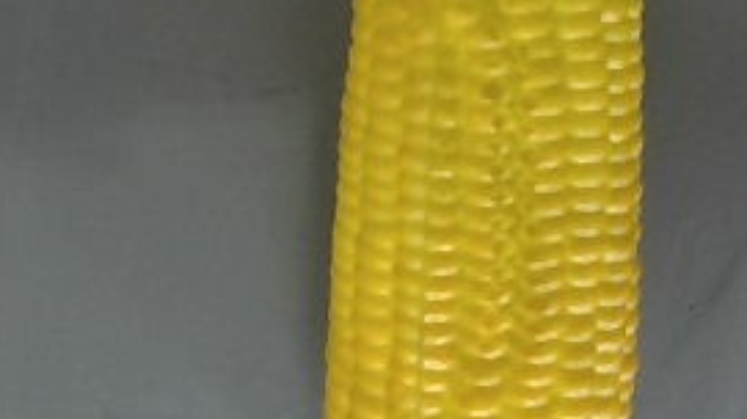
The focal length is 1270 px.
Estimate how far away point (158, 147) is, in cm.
23.0
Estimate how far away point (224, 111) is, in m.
0.229
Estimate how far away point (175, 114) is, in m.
0.229
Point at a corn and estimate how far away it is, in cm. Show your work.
Location: (481, 356)
Edge pixels: (345, 104), (639, 118)
Span in pixels = sqrt((639 - 345)**2 + (118 - 104)**2) = 294 px
Actual span ~ 4.6 cm
Depth = focal length * actual span / span in pixels = 1270 * 4.6 / 294 = 19.9 cm
